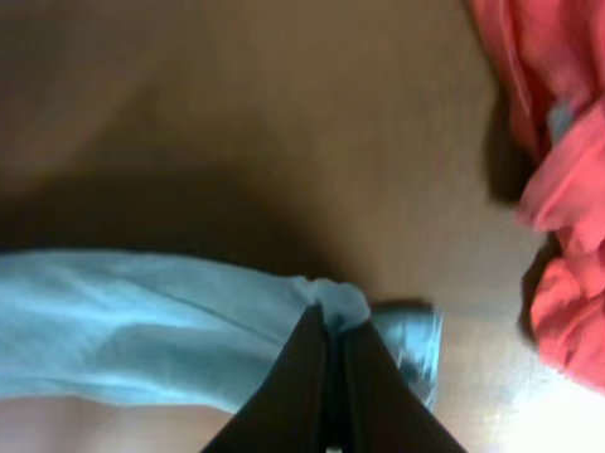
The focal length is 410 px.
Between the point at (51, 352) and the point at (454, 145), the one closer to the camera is the point at (454, 145).
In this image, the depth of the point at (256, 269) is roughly 30.2 cm.
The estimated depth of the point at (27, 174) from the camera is 33.3 cm.
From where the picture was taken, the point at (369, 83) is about 27.8 cm away.
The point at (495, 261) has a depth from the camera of 26.9 cm.
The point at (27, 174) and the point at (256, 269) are 19.7 cm apart.
